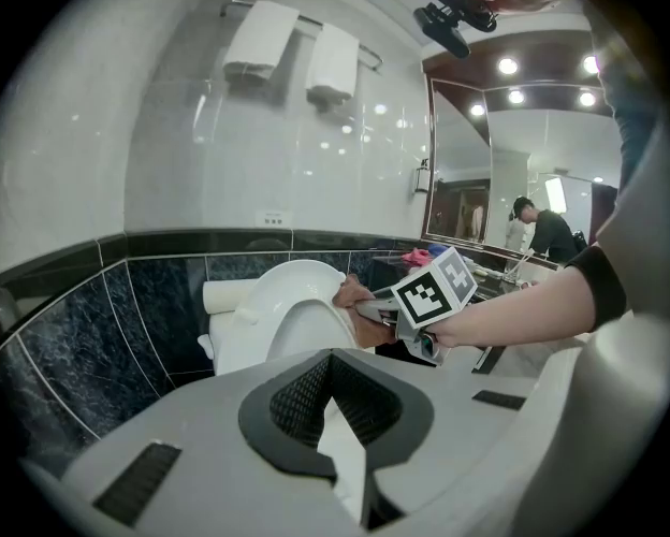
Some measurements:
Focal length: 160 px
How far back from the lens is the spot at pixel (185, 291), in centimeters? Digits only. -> 33.6
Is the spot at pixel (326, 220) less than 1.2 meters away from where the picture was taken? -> yes
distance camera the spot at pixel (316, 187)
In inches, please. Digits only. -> 17.9
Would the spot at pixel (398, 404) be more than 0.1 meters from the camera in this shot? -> no
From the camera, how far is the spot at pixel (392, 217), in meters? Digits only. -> 0.663
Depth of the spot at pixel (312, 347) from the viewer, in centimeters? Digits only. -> 32.9
